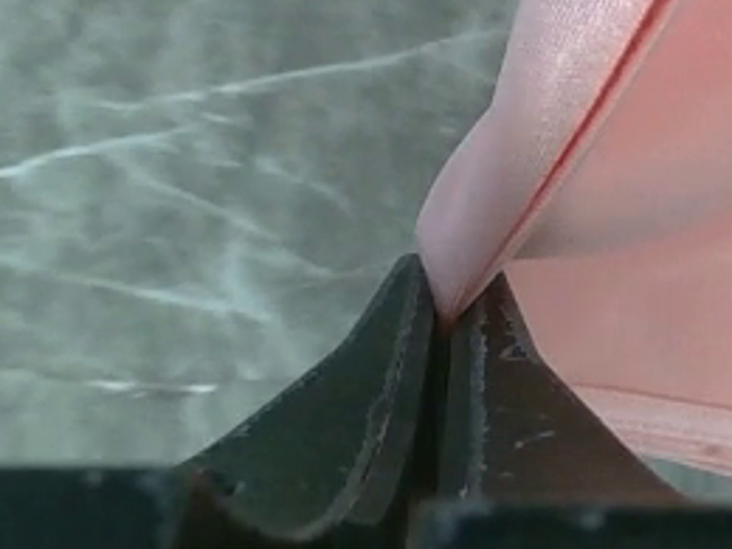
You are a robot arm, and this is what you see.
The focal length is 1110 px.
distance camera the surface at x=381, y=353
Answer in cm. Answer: It's about 11.1 centimetres away.
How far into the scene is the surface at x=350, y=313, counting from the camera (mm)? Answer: Maybe 255 millimetres.
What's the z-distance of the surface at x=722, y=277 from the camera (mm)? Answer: About 220 millimetres.
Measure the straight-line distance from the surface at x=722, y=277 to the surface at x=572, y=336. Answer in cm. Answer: About 3.3 centimetres.
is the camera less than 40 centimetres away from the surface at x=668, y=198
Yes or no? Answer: Yes.
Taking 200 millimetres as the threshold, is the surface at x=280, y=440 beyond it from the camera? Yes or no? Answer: No.
